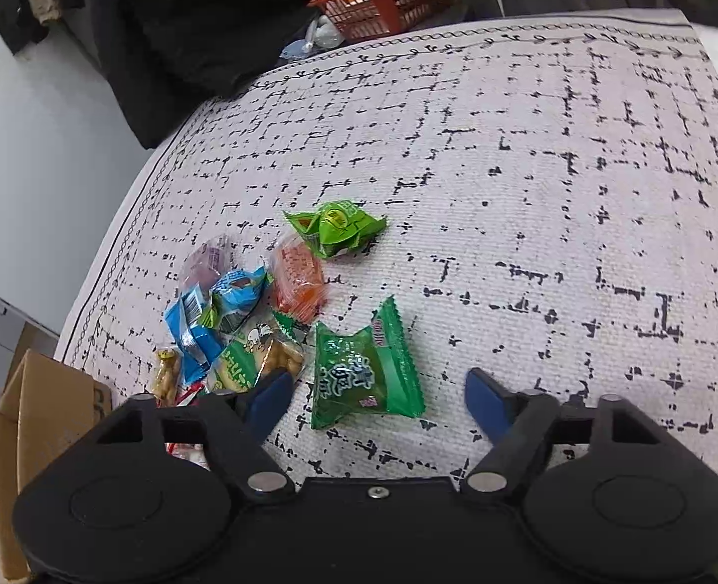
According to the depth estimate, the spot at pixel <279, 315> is 21cm from the camera.
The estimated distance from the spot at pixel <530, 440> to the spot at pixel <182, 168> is 47cm.
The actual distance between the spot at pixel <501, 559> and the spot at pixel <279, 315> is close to 18cm.
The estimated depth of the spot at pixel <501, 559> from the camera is 4cm.
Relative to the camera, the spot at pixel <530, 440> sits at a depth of 7cm.
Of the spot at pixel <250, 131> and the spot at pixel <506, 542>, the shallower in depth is the spot at pixel <506, 542>.
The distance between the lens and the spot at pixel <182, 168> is 42cm.
